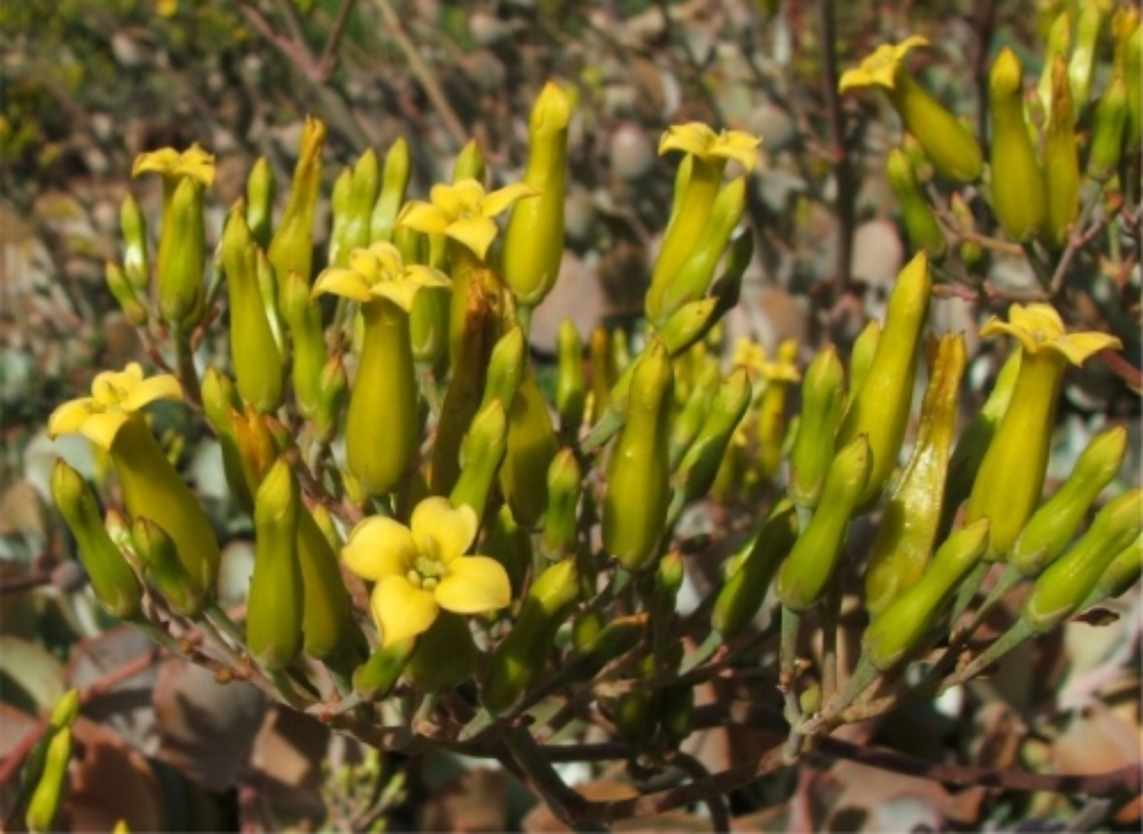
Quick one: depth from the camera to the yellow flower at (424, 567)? 0.148 m
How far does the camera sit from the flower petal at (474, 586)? 0.145 m
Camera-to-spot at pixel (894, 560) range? 0.164 m
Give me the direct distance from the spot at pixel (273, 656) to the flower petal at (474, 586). 0.020 m
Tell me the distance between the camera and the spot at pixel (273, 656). 0.155 m
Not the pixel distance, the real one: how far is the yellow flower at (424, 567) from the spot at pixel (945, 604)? 0.042 m
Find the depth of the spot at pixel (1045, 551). 0.163 m
